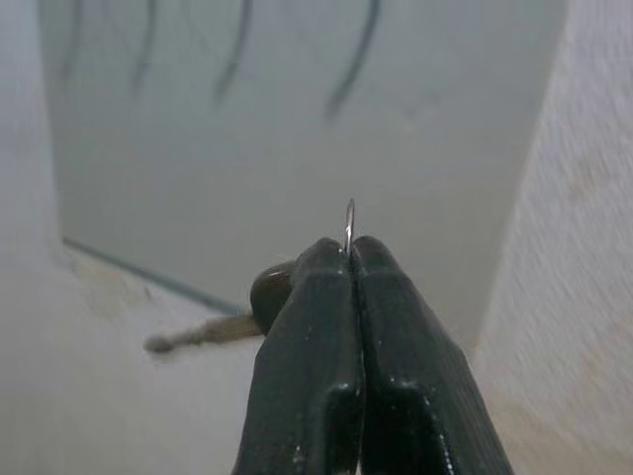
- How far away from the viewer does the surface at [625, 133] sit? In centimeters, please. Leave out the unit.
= 14.0
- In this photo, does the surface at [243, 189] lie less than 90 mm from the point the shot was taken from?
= Nope
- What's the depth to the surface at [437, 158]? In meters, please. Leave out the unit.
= 0.166
